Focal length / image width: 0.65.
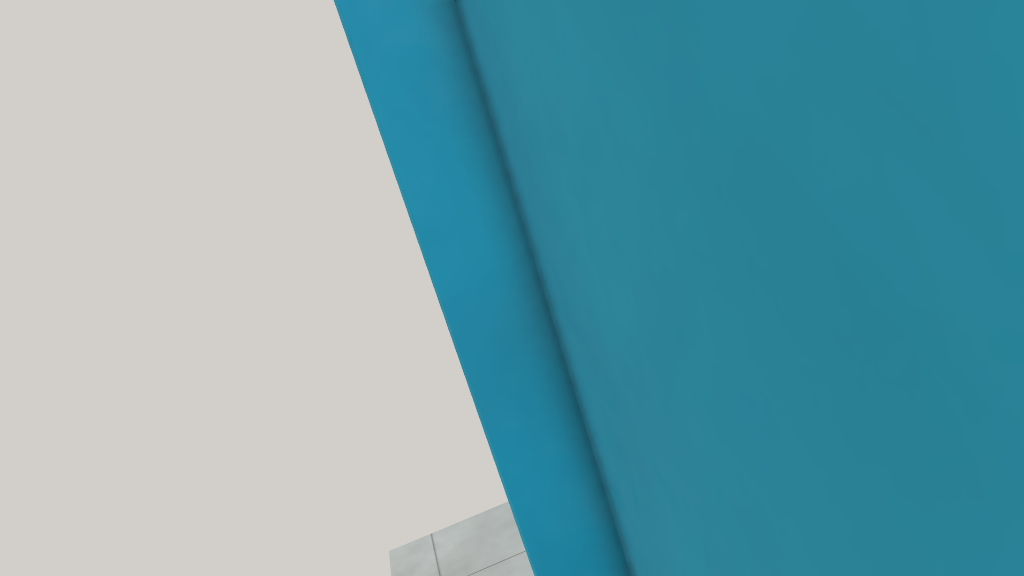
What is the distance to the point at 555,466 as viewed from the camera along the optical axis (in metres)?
0.711

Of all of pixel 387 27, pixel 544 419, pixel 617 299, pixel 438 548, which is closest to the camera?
pixel 617 299

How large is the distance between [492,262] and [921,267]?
19.34 inches

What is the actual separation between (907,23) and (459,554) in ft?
4.590

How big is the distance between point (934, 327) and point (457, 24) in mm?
520

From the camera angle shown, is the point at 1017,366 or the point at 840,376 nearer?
the point at 1017,366

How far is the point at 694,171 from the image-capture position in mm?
287

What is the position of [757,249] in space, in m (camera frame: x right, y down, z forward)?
(0.096, -0.015, 0.261)

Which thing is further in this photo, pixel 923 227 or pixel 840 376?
pixel 840 376

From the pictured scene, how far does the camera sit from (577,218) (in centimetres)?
47.5

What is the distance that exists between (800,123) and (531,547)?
612 mm

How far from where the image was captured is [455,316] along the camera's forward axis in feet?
2.157

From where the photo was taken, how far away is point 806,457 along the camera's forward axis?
28.1cm

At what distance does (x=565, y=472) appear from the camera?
715 mm

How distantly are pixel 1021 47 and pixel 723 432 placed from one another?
253 mm

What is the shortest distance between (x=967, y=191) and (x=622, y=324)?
0.305 metres

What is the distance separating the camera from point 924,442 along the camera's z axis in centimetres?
20.7

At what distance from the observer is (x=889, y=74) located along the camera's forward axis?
0.171 m

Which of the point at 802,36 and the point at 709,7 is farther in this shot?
the point at 709,7

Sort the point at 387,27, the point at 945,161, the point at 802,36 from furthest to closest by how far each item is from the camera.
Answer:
the point at 387,27
the point at 802,36
the point at 945,161

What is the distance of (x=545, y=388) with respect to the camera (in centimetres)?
69.2

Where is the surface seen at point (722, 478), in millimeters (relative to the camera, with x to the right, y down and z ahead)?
(120, 108, 381)

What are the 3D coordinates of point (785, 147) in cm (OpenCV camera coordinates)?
(9.1, -4.7, 22.2)
